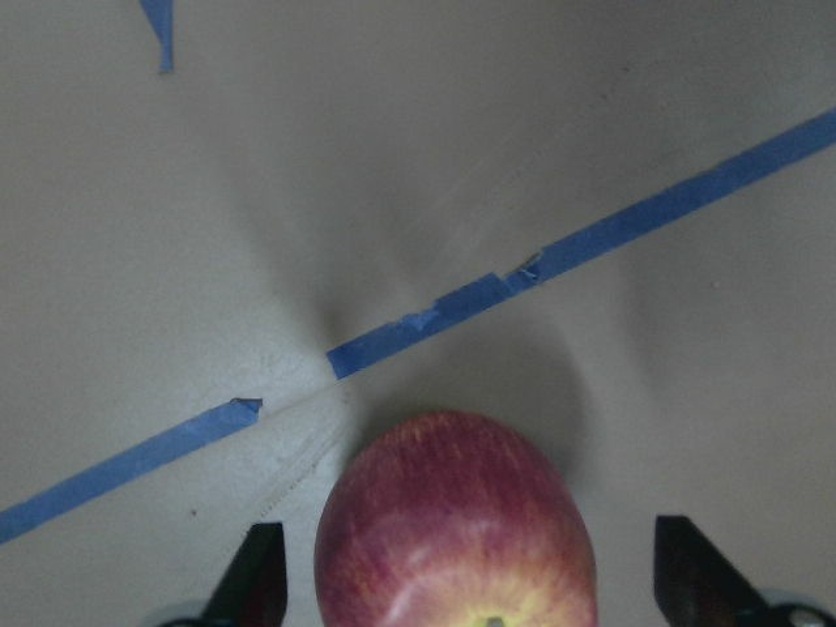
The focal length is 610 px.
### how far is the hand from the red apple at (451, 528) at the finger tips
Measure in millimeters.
22 mm away.

